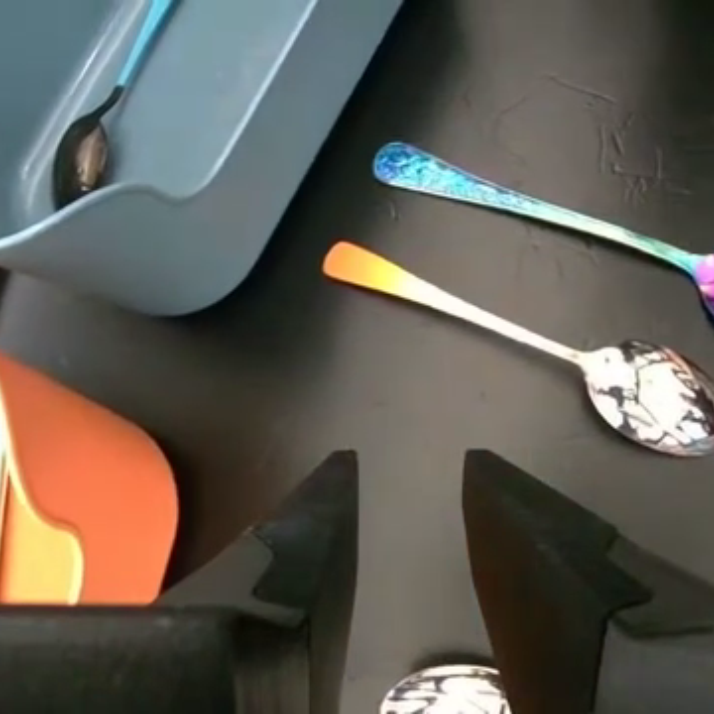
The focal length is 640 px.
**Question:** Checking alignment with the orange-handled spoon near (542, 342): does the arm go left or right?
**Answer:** Right

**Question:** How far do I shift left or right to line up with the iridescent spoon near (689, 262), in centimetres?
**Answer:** 11.6cm to the right

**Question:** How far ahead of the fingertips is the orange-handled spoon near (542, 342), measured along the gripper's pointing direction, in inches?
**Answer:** 5.3in

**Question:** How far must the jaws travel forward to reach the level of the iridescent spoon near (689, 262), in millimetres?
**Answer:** 141mm

